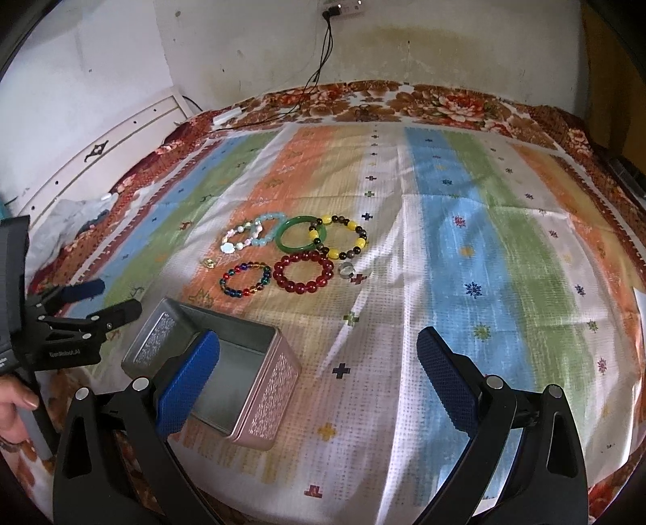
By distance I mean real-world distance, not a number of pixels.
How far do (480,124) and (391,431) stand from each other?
2.928 feet

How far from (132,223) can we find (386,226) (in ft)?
1.92

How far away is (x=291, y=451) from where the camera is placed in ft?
0.52

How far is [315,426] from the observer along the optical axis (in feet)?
0.56

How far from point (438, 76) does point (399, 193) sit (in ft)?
2.61

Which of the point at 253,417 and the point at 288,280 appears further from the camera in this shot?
the point at 288,280

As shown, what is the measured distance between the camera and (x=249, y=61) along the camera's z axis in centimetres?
82.5

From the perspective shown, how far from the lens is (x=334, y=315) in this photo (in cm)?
24.9

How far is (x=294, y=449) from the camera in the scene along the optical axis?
0.520 ft

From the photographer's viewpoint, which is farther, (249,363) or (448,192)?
(448,192)

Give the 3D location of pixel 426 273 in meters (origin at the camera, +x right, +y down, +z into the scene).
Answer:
(0.121, 0.010, 0.271)

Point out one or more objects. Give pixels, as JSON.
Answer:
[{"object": "cable", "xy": [323, 61]}, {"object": "white bead bracelet", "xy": [238, 240]}, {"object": "smooth green bangle", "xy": [303, 238]}, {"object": "multicolored bead bracelet", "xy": [245, 280]}, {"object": "small silver ring", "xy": [346, 269]}, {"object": "yellow-and-dark bead bracelet", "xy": [342, 236]}]

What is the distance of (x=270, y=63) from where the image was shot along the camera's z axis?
32.43 inches

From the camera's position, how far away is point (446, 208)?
1.114ft

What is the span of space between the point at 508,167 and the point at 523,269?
0.35 m

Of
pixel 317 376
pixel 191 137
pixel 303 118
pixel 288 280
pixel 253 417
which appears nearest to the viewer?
pixel 253 417

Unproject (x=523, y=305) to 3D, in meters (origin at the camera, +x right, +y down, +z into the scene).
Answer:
(0.232, 0.047, 0.213)

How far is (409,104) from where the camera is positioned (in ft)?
2.35
